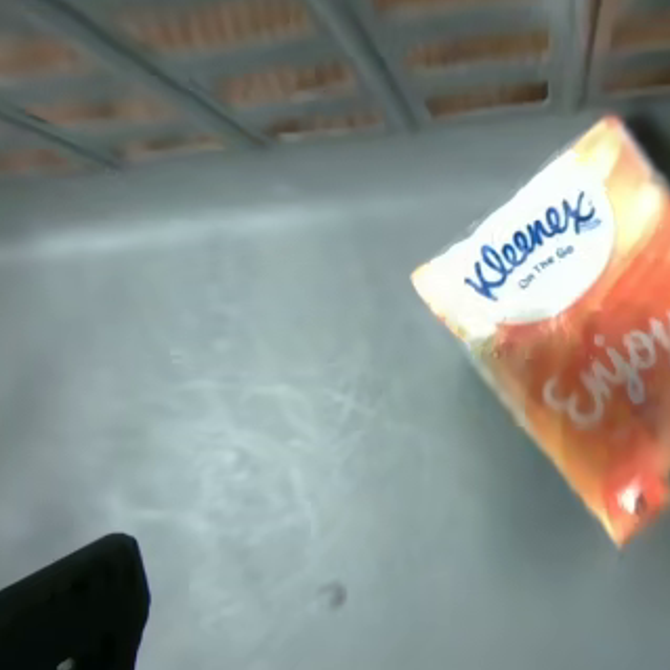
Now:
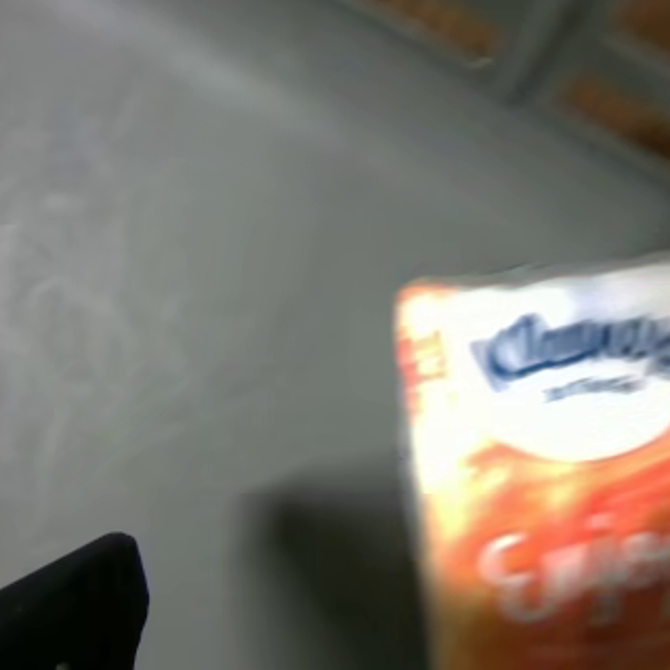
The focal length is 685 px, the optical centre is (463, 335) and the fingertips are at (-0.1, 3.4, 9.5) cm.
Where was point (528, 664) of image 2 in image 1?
[612, 446]
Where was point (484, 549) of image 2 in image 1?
[542, 394]
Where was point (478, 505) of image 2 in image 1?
[521, 371]
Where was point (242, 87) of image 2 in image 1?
[276, 220]
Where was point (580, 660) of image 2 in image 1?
[641, 427]
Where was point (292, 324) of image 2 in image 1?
[380, 332]
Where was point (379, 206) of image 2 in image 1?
[386, 235]
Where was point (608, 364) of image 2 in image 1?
[549, 243]
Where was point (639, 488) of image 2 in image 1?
[611, 305]
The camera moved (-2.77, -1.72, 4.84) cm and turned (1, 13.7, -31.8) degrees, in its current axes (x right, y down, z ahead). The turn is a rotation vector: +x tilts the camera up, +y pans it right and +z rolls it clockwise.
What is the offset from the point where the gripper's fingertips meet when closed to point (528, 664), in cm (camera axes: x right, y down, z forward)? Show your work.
Same point in image 1: (612, 446)
Lens distortion: small
With the camera's turn undone = (612, 446) rotated by (-1, -13.7, 31.8) degrees = (371, 474)
Shift in y = 474 - 664 = -190 px
Pixels from centre = 474 - 335 = 139 px
Depth = (focal length * move down - pixels from centre * move ahead) / shift = (685 * (-1.72) - 139 * 4.84) / (-190) = (-1178.2 - 672.76) / (-190) = -1850.96 / (-190) = 9.7 cm
Right of the camera = (x - centre x) * depth / focal length = (528 - 463) * 9.7 / 685 = 0.9 cm
Down from the camera = (y - centre y) * depth / focal length = (664 - 335) * 9.7 / 685 = 4.7 cm
Offset = (right, down, depth) - fingertips = (0.9, 4.7, 9.7) - (-0.1, 3.4, 9.5) = (1.0, 1.3, 0.2) cm
Between the fingers? maybe
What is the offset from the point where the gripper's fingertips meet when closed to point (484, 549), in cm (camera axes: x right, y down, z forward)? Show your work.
Same point in image 1: (542, 394)
Lens distortion: small
With the camera's turn undone = (542, 394) rotated by (-1, -13.7, 31.8) degrees = (339, 394)
Shift in y = 394 - 549 = -155 px
Pixels from centre = 394 - 335 = 59 px
Depth = (focal length * move down - pixels from centre * move ahead) / shift = (685 * (-1.72) - 59 * 4.84) / (-155) = (-1178.2 - 285.56) / (-155) = -1463.76 / (-155) = 9.4 cm
Right of the camera = (x - centre x) * depth / focal length = (484 - 463) * 9.4 / 685 = 0.3 cm
Down from the camera = (y - centre y) * depth / focal length = (549 - 335) * 9.4 / 685 = 2.9 cm
Offset = (right, down, depth) - fingertips = (0.3, 2.9, 9.4) - (-0.1, 3.4, 9.5) = (0.4, -0.5, -0.1) cm
Between the fingers? yes
